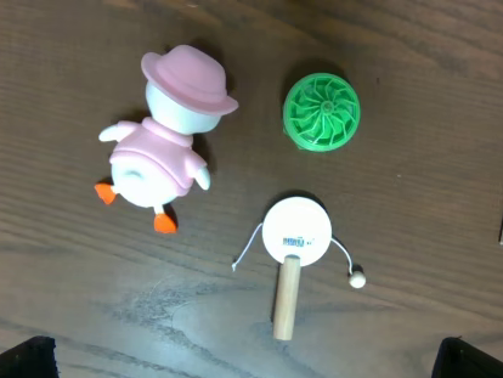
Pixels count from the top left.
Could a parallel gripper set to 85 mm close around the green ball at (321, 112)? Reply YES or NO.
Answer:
YES
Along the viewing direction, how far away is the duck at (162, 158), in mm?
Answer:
244 mm
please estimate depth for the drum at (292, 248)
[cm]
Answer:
28.1 cm
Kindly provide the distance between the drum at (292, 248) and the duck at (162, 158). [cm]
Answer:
11.0 cm
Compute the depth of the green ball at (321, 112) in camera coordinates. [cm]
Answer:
25.6 cm
